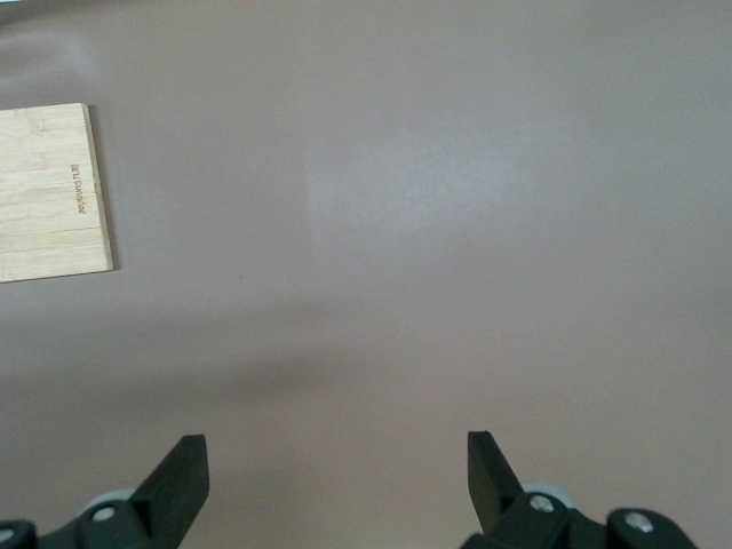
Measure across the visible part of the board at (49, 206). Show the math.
Actual size: about 23.8 cm
Opposite edges: (39, 106), (57, 276)
Apparent size = sqrt((57 - 39)^2 + (276 - 106)^2) = 171 px
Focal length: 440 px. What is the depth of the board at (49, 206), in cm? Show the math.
Depth = focal length * actual size / apparent size = 440 * 23.8 / 171 = 61.2 cm
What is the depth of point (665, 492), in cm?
69.8
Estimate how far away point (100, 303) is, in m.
0.655
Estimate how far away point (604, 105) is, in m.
0.639
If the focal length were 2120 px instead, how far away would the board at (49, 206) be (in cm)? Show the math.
Depth = focal length * actual size / apparent size = 2120 * 23.8 / 171 = 295.1 cm
